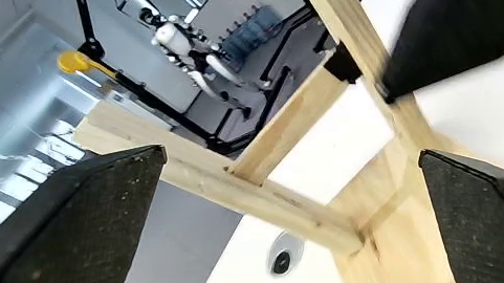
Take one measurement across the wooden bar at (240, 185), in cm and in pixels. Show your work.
Real size ~ 21.6 cm
Edge pixels: (83, 120), (359, 235)
Apparent size = sqrt((359 - 83)**2 + (235 - 120)**2) = 299 px
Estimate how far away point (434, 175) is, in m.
0.090
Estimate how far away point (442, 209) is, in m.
0.086
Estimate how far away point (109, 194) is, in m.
0.071
